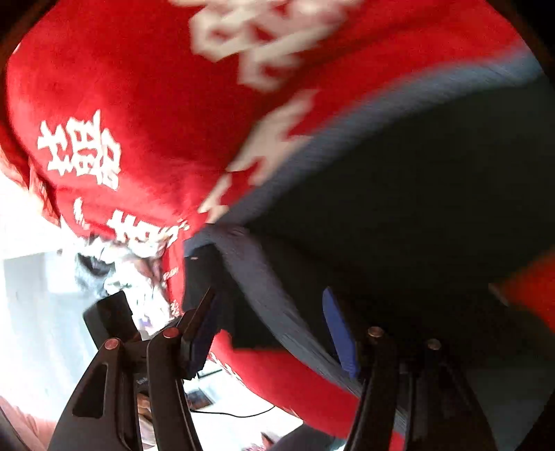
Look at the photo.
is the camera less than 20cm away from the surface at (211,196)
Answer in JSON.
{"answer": false}
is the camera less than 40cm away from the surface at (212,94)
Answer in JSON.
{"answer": true}
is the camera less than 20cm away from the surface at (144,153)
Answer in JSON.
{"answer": false}
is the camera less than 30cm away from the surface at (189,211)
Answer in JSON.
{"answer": false}
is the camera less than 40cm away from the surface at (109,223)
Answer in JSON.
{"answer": false}
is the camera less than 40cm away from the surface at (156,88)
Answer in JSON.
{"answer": true}
